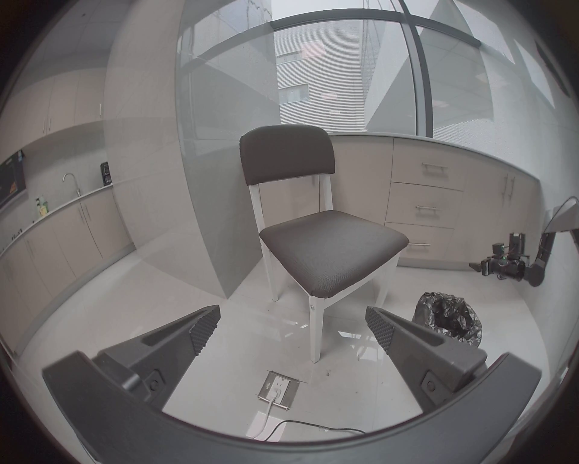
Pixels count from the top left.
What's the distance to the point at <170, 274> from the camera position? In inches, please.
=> 38.1 in
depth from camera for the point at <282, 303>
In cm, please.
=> 77.7 cm
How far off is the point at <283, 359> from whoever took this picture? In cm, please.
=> 51.5 cm
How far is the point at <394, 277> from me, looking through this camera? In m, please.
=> 0.853 m
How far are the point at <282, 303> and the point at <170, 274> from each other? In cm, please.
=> 87.1 cm
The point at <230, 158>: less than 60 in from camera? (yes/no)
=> yes
